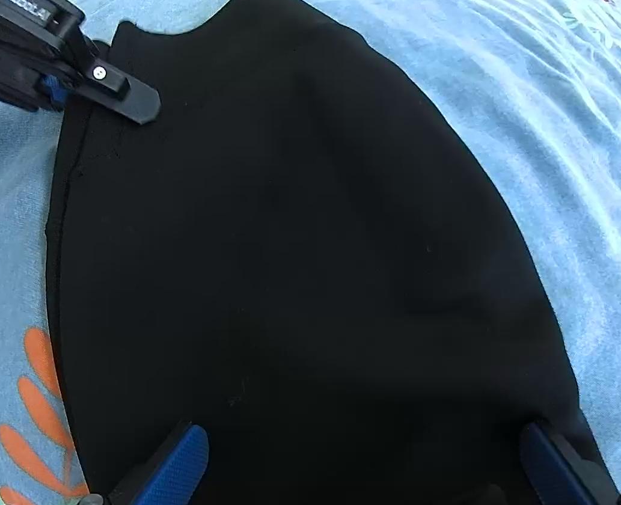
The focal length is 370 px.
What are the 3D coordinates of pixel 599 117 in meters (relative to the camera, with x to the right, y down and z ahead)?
(0.154, -0.085, 0.152)

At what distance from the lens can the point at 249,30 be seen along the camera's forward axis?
18.2 cm

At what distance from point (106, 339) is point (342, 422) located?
89 millimetres

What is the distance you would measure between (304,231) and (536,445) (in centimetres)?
9.9

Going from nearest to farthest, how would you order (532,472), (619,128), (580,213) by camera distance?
(532,472)
(580,213)
(619,128)

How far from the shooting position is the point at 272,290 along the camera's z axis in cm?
11.8

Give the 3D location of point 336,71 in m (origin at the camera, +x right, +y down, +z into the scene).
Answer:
(0.009, -0.080, 0.150)

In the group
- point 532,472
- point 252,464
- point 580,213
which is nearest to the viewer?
point 532,472

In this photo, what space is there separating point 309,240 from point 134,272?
6.6 cm

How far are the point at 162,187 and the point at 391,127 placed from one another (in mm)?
92

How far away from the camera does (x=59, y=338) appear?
0.399ft

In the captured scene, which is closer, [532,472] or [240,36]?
[532,472]

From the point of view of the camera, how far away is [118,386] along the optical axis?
112 millimetres

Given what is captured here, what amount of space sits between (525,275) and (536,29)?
21.3 cm

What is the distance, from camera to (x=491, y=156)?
0.138 m

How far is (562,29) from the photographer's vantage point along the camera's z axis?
8.08 inches

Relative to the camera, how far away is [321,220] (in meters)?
0.126

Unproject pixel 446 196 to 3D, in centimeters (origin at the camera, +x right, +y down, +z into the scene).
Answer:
(4.4, -1.9, 11.7)

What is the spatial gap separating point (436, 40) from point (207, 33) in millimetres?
132

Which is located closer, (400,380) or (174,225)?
(400,380)

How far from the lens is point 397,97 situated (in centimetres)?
13.8

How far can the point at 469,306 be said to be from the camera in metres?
0.104

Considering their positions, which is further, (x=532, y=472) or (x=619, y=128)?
(x=619, y=128)
